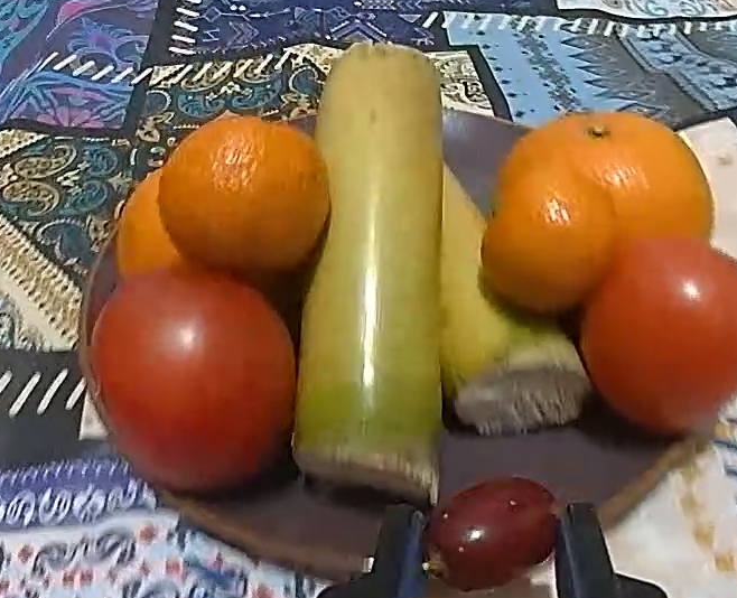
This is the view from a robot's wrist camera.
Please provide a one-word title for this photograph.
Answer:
Produce
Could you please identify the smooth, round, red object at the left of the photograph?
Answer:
The smooth, round, red object at the left is a tomato.
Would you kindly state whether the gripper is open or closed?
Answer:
The gripper is closed around a small, dark red, oval item.
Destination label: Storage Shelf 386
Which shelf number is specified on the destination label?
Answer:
The destination label specifies shelf number 386.
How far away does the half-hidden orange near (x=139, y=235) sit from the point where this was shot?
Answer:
Around 6.9 in
